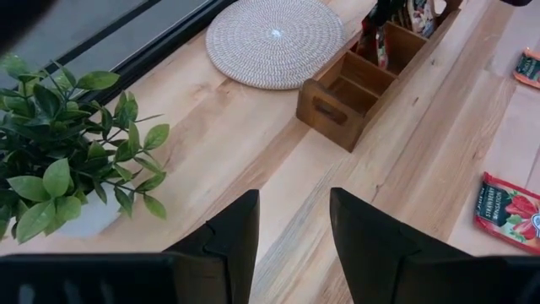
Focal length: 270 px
[request] How far across, left or right, is the plant near (45, 177) from the jaws? A rough figure will do.
[reply] left: 15cm
[request] The red tea packet near (507, 214) left of the gripper? Answer yes or no.
[reply] no
[request] Give the vertical distance between the gripper's pointing direction and the red tea packet near (507, 214) in the hand-mounted camera view. A rough figure will do.
[reply] down: 9cm
[request] Given the gripper's current pointing direction, how far ahead of the fingertips is the red tea packet near (507, 214)? A rough figure will do.
[reply] 13cm
